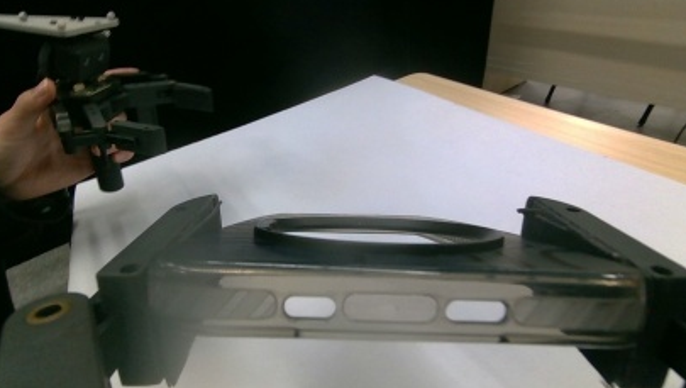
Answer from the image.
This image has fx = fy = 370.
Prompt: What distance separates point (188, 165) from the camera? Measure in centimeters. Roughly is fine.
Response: Around 50 cm

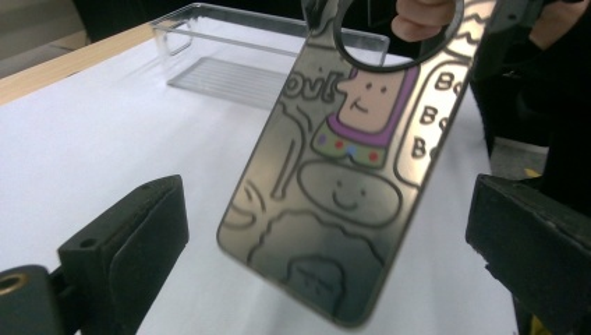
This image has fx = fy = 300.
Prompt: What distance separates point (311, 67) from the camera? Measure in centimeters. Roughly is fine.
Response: Around 15 cm

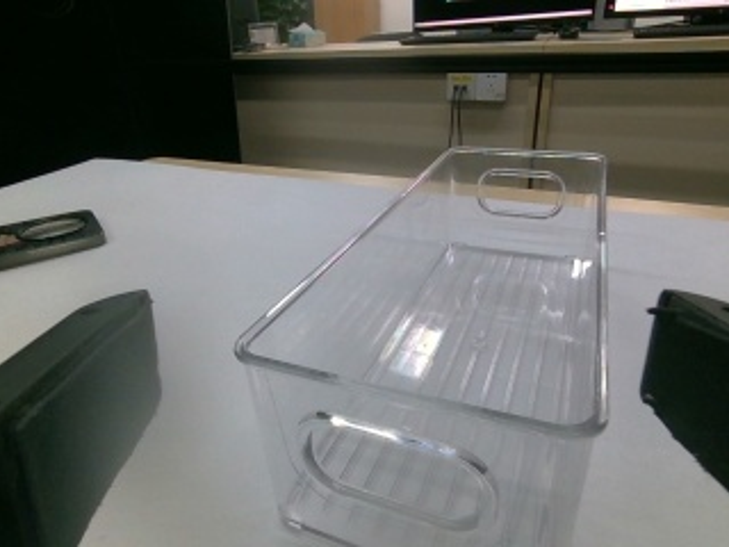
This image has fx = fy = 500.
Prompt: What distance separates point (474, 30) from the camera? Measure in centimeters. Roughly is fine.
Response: Around 171 cm

